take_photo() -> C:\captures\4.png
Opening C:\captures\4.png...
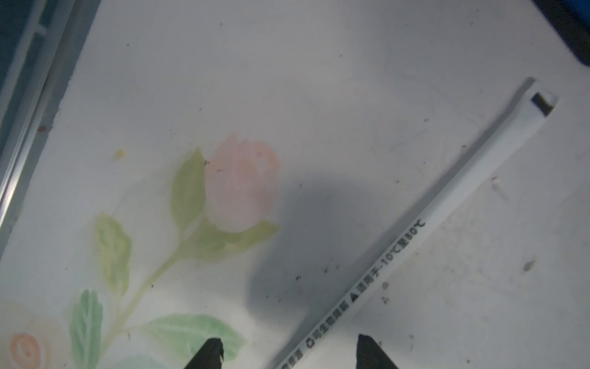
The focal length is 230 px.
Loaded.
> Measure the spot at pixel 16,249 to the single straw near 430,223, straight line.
228 millimetres
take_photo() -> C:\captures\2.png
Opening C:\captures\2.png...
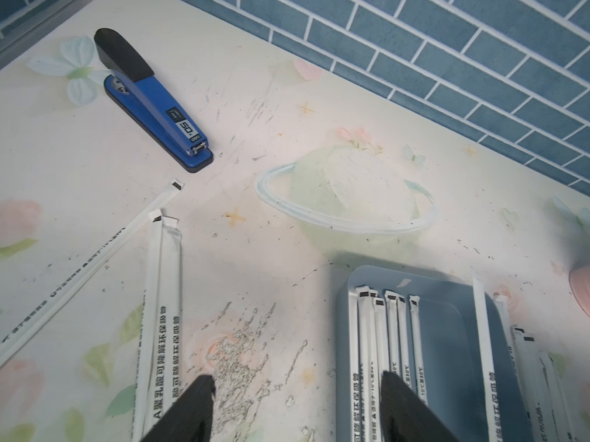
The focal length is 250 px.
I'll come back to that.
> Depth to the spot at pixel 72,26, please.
339 millimetres
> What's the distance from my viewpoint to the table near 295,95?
407 millimetres
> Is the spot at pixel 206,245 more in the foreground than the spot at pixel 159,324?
No
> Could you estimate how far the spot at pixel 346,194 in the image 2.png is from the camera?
340 millimetres
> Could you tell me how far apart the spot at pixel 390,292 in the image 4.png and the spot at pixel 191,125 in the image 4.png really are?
127 millimetres
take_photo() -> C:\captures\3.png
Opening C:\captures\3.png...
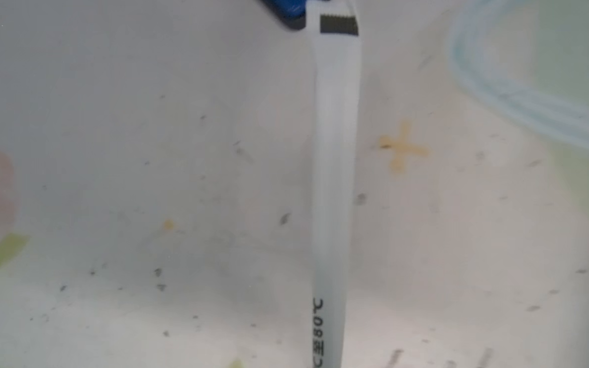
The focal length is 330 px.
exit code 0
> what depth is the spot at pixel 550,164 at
159 millimetres
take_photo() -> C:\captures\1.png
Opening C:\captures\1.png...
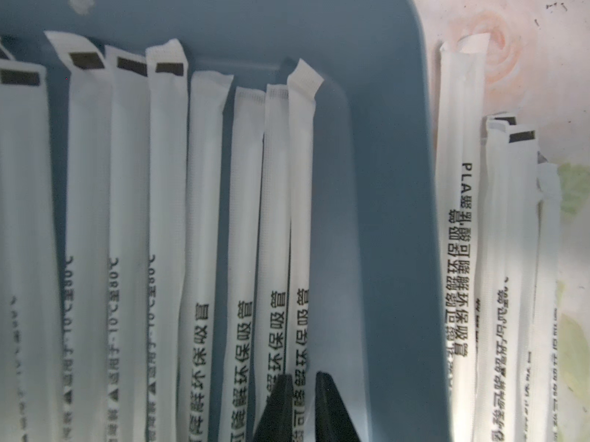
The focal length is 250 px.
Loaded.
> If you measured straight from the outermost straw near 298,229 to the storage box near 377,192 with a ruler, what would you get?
34 millimetres
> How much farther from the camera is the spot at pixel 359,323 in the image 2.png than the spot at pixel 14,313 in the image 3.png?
105 millimetres
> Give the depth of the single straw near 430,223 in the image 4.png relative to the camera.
109 millimetres
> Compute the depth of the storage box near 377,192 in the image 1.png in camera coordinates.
96 millimetres
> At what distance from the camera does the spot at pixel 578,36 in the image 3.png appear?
168 millimetres
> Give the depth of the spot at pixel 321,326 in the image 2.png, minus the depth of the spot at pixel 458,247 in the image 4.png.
143 millimetres
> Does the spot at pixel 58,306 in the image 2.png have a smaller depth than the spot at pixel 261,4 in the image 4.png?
No
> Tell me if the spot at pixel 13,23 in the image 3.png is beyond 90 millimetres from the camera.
Yes
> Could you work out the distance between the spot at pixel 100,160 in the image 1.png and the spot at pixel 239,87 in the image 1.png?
56 millimetres
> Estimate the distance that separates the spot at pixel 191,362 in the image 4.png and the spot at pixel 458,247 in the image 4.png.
119 millimetres
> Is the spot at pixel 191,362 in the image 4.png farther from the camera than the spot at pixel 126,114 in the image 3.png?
No
